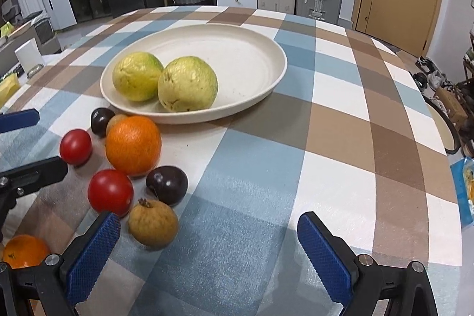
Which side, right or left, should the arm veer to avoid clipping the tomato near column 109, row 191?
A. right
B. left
A
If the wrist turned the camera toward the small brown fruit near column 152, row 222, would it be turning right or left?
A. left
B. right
A
